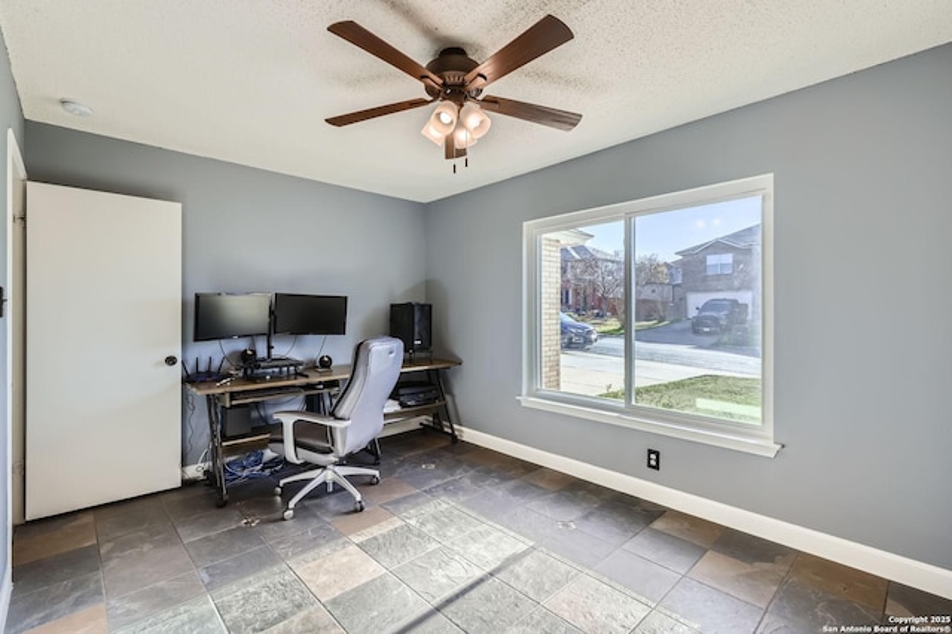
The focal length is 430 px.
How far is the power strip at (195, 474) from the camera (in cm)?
328.7
